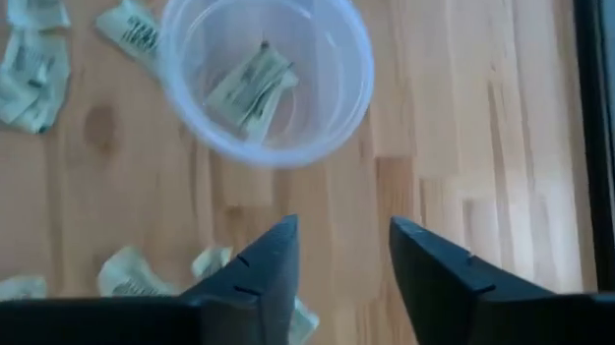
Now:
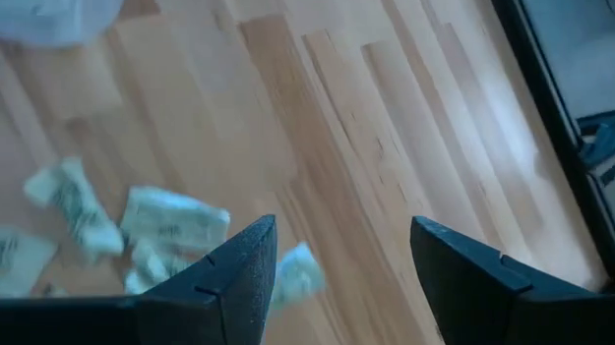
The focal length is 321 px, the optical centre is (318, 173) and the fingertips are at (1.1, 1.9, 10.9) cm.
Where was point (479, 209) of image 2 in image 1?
out of view
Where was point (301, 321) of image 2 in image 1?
out of view
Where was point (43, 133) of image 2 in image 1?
[211, 216]
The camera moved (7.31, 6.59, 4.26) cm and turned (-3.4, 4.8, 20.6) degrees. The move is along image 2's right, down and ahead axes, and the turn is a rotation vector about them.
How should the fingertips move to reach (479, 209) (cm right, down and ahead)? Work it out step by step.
In image 1: out of view, so can't triangulate
Depth ≈ 29.6 cm
Right of the camera ≈ 15.0 cm
Down from the camera ≈ 3.3 cm
Offset = (right, down, depth) − fingertips = (15.0, 3.3, 29.6) − (1.1, 1.9, 10.9) = (13.9, 1.4, 18.7) cm
Between the fingers? no
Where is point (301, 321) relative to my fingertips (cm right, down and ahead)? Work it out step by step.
In image 1: out of view, so can't triangulate
Depth ≈ 22.0 cm
Right of the camera = (x − centre x) × depth ÷ focal length = (301 − 318) × 22.0 ÷ 321 = -1.2 cm
Down from the camera = (y − centre y) × depth ÷ focal length = (321 − 173) × 22.0 ÷ 321 = 10.1 cm
Offset = (right, down, depth) − fingertips = (-1.2, 10.1, 22.0) − (1.1, 1.9, 10.9) = (-2.3, 8.2, 11.1) cm
Between the fingers? no
